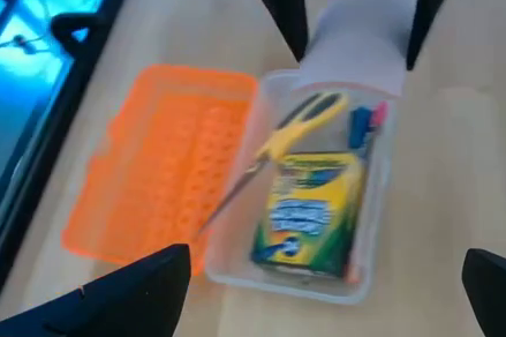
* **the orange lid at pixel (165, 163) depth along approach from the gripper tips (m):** 0.282
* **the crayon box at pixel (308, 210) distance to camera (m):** 0.294
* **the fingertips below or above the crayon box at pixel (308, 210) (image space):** below
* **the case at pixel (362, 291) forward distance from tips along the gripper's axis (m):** 0.158
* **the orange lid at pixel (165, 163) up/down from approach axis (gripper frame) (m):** 0.040 down
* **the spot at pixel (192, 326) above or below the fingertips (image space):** below
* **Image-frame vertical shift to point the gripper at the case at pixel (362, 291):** down
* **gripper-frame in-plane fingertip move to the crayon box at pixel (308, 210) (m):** 0.001 right; 0.052 down
